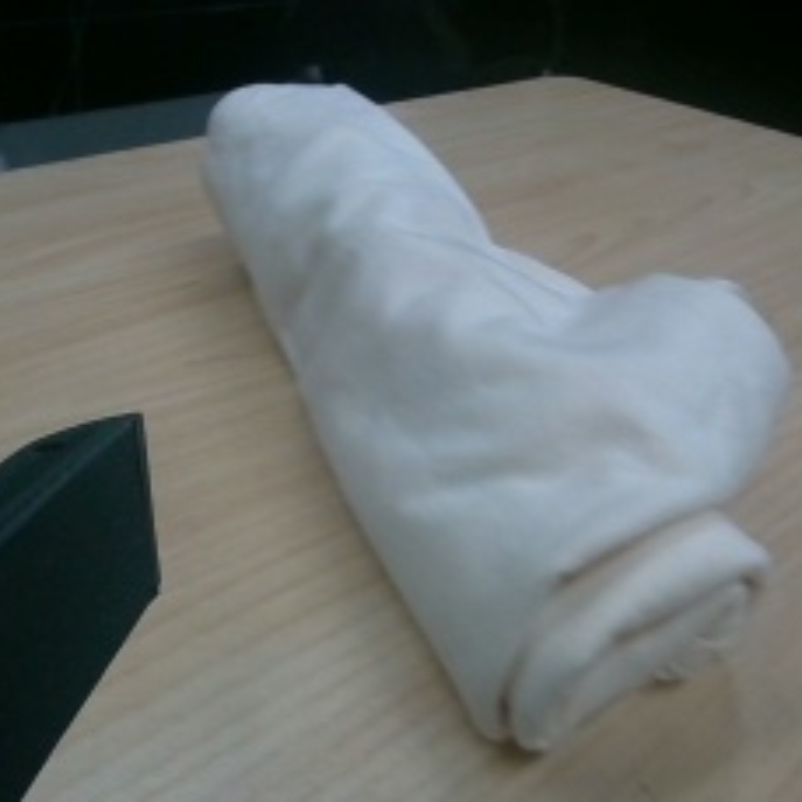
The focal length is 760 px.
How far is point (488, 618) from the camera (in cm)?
13.5
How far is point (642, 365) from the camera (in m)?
0.152
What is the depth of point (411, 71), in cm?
96.5
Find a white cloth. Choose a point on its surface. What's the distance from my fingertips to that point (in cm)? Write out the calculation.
Where the fingertips would meet: at (514, 426), depth ≈ 11.2 cm
White cloth: at (544, 411), depth ≈ 14.9 cm
Forward = object depth - fingertip depth = 14.9 - 11.2 = 3.7 cm
Right of the fingertips ≈ 1.0 cm
Down from the fingertips ≈ -0.1 cm
Distance = sqrt(forward^2 + right^2 + down^2) = sqrt(3.7^2 + 1.0^2 + (-0.1)^2) = 3.8 cm
